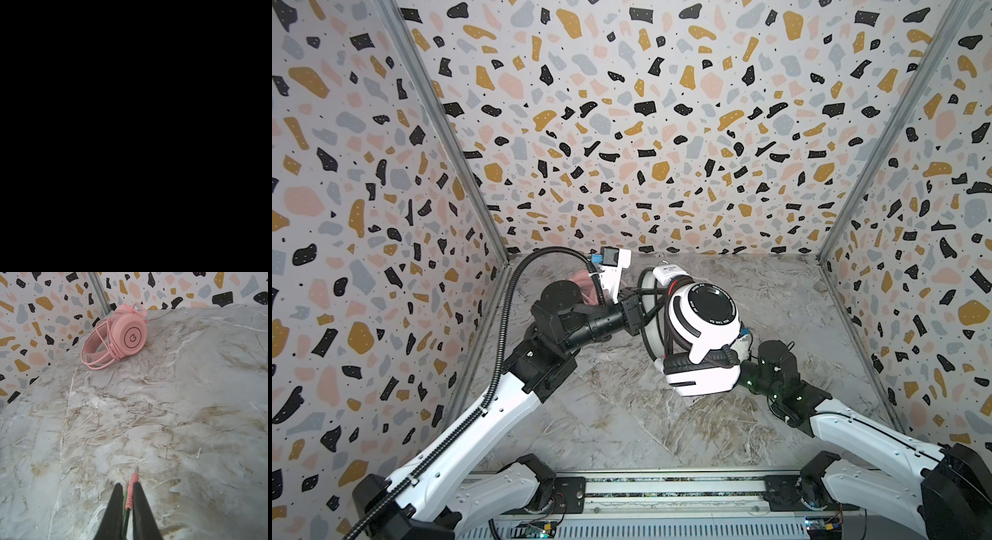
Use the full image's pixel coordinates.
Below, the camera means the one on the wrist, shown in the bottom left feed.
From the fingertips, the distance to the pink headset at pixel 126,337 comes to 367 millimetres.
